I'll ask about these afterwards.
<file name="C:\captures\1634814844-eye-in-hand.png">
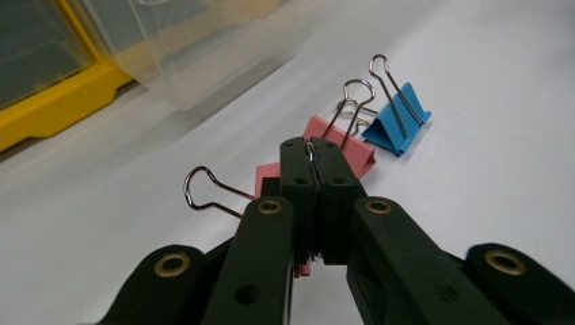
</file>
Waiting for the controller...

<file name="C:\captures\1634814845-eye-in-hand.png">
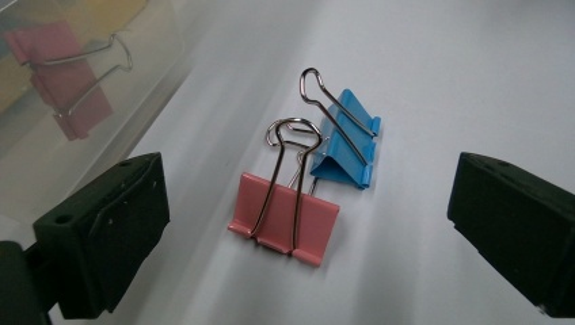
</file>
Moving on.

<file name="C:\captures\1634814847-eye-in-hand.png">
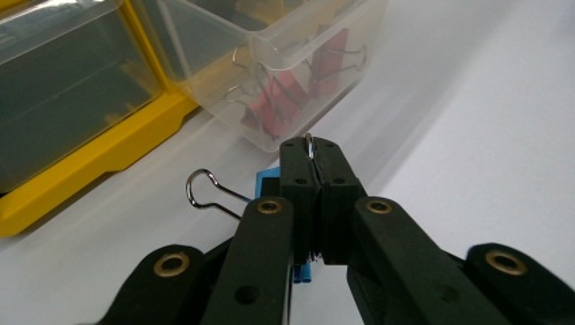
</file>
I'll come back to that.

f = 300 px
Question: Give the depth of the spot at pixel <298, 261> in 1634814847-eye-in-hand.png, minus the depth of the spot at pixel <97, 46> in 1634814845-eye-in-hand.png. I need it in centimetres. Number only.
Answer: -2.8

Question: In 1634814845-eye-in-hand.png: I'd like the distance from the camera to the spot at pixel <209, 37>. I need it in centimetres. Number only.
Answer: 20.5

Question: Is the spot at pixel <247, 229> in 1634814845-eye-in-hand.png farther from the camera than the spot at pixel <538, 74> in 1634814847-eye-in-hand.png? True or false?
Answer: false

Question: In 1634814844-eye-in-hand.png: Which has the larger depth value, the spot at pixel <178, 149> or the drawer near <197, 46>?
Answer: spot at pixel <178, 149>

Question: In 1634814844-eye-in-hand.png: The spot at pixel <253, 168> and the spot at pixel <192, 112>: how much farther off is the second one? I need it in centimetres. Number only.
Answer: 3.6

